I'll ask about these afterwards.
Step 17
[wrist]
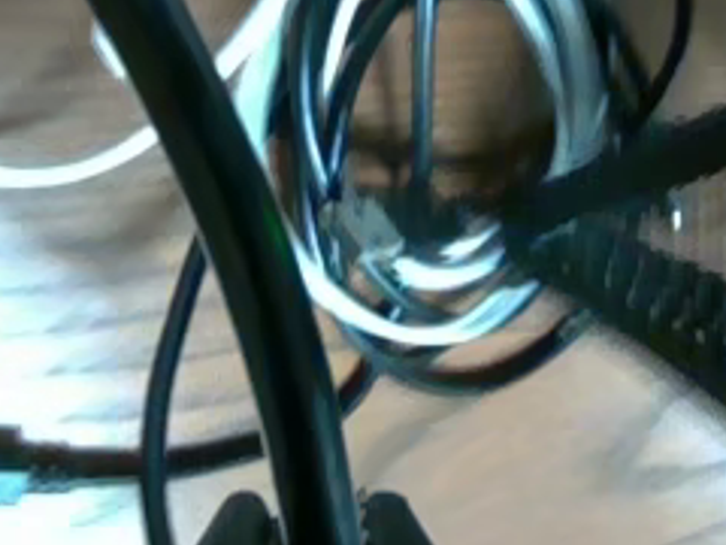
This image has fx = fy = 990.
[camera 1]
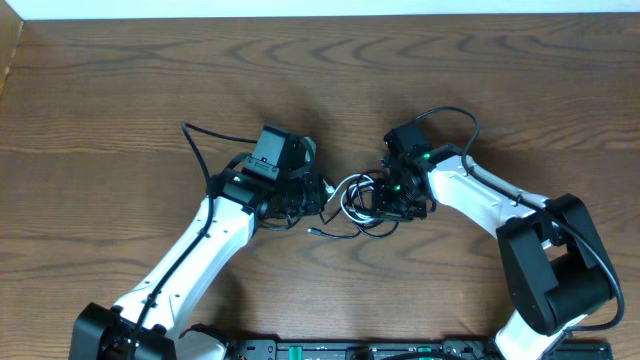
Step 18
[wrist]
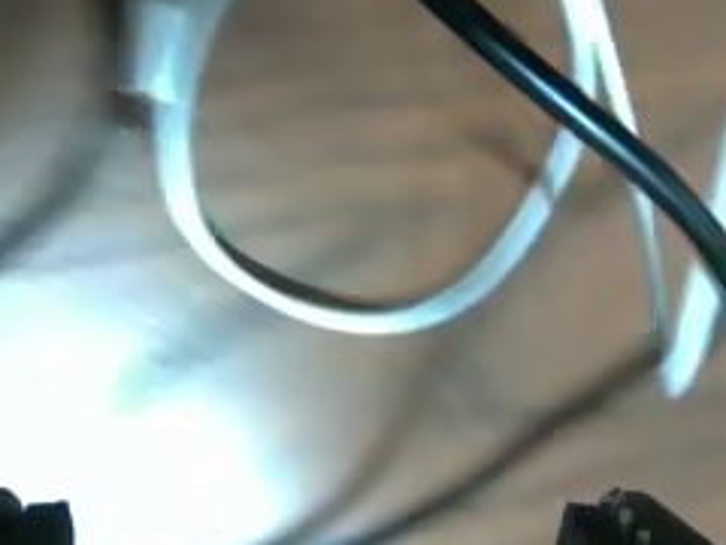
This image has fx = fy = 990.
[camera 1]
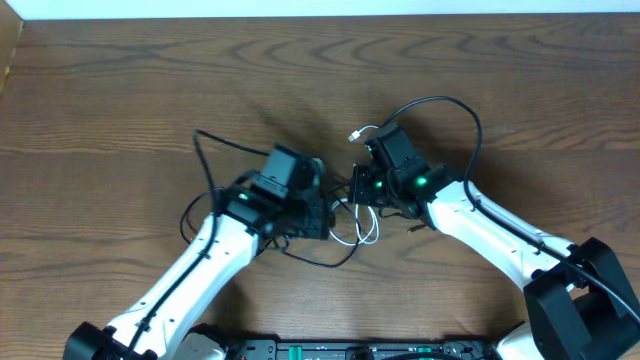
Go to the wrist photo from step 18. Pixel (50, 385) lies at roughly 18 cm from the camera.
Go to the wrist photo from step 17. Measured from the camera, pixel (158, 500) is 21 cm away.
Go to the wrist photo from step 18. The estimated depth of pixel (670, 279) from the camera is 24 cm.
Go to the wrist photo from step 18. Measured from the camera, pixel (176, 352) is 19 cm away.
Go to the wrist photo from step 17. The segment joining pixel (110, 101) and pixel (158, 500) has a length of 8 cm.
